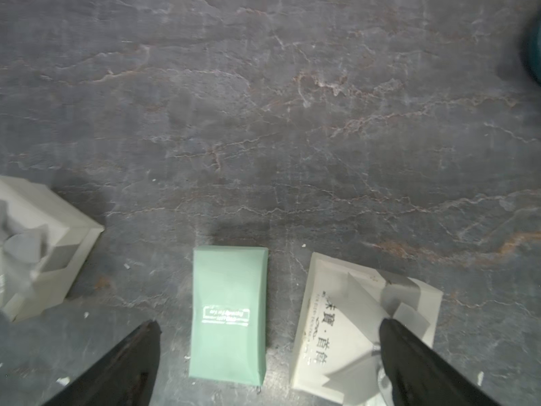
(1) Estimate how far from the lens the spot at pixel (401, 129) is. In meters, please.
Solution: 0.173 m
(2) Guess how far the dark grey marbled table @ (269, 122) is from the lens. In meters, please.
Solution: 0.187 m
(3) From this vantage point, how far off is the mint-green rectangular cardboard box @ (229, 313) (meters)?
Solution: 0.151 m
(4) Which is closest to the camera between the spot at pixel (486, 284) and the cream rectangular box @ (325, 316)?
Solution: the cream rectangular box @ (325, 316)
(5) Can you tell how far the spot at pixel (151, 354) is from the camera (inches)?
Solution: 3.4 in
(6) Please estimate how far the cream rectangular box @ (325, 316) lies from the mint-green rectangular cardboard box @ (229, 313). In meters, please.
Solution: 0.062 m
